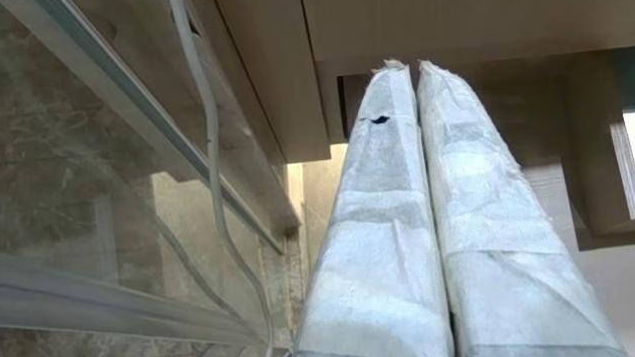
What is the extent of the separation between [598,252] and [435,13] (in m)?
0.384

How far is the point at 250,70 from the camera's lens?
1.853ft

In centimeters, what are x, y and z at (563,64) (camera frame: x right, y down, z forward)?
(28.1, -13.0, 71.5)

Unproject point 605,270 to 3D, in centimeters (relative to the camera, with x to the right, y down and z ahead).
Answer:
(32.2, 10.3, 71.5)

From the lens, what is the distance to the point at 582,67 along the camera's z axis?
2.259 ft

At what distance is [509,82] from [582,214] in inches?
6.84

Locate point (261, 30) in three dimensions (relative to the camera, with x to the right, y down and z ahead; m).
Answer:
(-0.043, -0.114, 0.494)

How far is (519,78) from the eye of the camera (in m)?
0.741

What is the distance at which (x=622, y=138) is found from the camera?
0.627 meters

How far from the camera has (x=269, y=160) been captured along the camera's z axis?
2.223 feet

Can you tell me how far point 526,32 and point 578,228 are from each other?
29.2 centimetres

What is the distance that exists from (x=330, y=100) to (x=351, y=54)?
11.1 centimetres

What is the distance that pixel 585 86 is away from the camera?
0.683m

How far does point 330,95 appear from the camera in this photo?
65.2 cm

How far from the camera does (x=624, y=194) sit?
2.052ft

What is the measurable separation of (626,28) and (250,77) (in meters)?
0.337

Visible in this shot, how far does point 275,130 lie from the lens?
2.327ft
